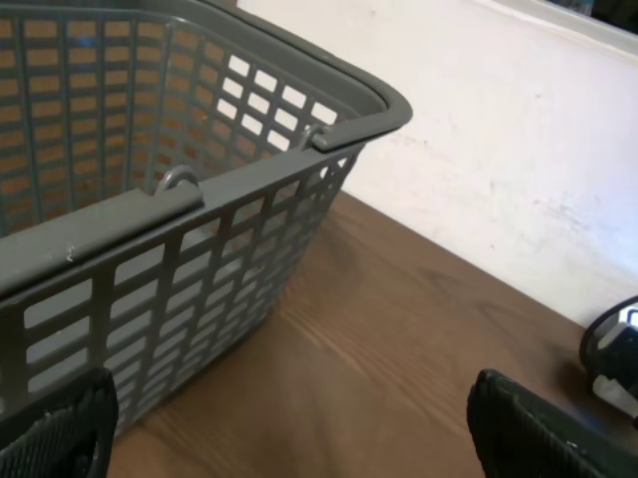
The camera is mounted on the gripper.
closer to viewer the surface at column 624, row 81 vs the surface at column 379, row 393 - the surface at column 379, row 393
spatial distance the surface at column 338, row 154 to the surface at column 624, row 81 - 52 cm
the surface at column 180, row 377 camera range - 34 cm
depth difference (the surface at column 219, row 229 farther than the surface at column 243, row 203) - 3 cm
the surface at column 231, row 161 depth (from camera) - 46 cm
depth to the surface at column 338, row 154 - 24 cm
